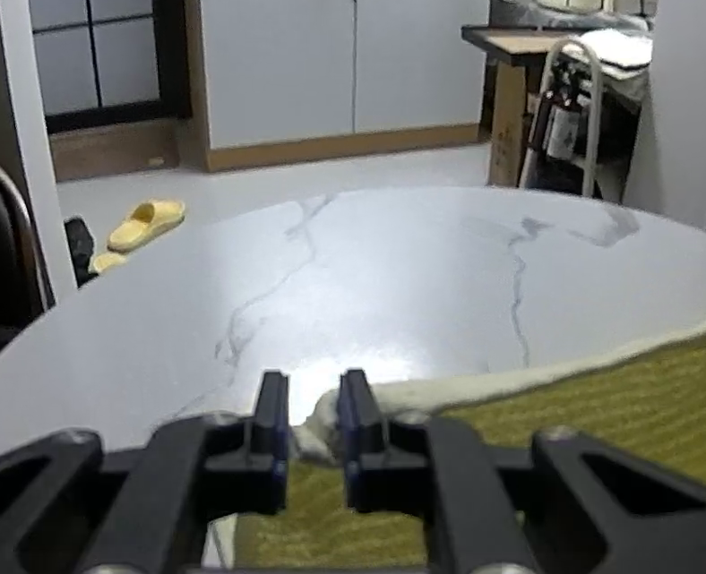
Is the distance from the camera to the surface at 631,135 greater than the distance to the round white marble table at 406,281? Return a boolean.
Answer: True
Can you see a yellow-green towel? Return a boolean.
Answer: True
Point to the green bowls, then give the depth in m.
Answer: Can't see any green bowls
